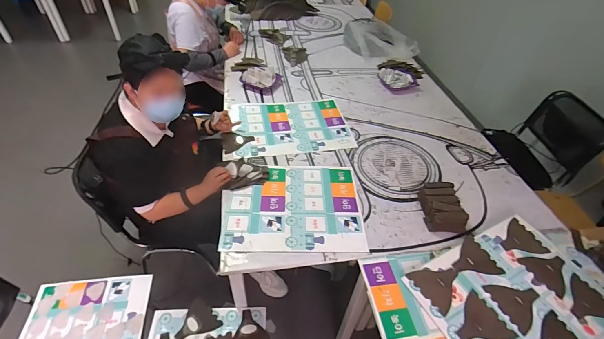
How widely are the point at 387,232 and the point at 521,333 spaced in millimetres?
399

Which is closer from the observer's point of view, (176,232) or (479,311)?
(479,311)

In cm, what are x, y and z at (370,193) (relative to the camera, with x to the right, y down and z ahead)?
(24.1, 8.4, 110.7)

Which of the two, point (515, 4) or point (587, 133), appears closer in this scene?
point (587, 133)

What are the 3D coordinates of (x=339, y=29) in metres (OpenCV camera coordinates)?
(0.241, -0.896, 2.005)

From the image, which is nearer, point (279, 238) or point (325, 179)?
point (279, 238)

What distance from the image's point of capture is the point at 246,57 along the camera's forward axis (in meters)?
1.781

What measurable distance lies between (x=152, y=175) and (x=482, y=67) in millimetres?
2047

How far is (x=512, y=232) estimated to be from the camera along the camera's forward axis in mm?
931

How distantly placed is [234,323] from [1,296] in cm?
74.1

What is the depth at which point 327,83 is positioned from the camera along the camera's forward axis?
1569 mm

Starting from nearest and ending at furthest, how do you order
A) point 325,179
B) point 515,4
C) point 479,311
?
point 479,311, point 325,179, point 515,4

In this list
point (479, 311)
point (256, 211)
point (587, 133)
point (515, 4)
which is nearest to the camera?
point (479, 311)

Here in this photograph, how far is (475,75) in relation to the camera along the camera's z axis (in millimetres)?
2082

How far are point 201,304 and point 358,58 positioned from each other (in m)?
1.420

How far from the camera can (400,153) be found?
123.0 cm

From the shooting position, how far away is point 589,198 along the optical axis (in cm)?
119.7

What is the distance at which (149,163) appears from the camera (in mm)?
1101

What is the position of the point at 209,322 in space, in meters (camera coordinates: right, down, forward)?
(-0.308, 0.513, 1.053)

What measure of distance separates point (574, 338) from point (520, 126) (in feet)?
3.868

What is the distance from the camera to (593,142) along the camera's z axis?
124.9cm

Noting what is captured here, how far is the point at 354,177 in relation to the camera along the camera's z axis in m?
1.152

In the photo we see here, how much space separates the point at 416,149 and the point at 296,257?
0.658 meters
